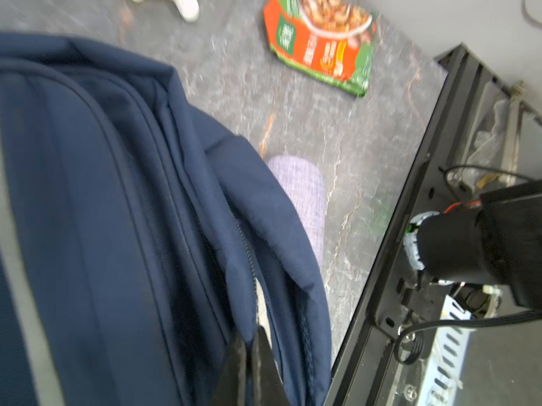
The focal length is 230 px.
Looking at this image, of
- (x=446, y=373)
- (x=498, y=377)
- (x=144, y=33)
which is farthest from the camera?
(x=498, y=377)

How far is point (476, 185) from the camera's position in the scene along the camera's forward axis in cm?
30.9

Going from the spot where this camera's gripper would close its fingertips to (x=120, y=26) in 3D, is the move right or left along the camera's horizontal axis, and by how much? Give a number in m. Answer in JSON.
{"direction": "left", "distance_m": 0.135}

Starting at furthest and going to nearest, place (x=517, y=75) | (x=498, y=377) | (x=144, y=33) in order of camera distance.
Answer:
(x=517, y=75) > (x=498, y=377) > (x=144, y=33)

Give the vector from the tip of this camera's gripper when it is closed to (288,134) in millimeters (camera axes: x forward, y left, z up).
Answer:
(153, -28, 120)

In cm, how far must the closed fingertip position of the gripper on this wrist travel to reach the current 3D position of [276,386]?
3.3

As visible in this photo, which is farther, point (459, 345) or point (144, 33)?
point (459, 345)

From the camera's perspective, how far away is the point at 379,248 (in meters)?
0.26

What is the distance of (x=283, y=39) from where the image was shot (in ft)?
0.86

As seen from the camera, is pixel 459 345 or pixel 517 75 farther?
pixel 517 75

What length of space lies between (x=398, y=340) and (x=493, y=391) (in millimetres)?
129

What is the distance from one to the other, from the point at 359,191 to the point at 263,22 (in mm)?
212

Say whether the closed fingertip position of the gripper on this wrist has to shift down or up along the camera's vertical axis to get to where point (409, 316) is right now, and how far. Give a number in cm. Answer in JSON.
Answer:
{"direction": "down", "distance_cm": 5.3}

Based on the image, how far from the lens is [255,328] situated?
3.39 inches

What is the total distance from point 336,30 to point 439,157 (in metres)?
0.19

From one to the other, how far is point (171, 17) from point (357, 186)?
0.26m

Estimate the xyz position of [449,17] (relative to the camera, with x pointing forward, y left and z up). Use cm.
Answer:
(36.2, -25.6, 25.2)

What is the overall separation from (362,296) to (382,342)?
0.141 ft

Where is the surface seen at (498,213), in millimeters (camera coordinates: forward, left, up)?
(197, -176, -8)

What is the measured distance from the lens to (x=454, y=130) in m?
0.33

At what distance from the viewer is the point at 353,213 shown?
0.828 ft

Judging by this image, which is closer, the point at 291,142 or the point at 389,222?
the point at 291,142

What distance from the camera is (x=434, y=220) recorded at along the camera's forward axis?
24.3cm

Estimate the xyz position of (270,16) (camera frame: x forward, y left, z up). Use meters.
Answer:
(0.262, 0.002, 0.198)

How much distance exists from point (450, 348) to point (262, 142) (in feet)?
0.92

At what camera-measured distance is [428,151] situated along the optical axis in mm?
309

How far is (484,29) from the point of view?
0.36 m
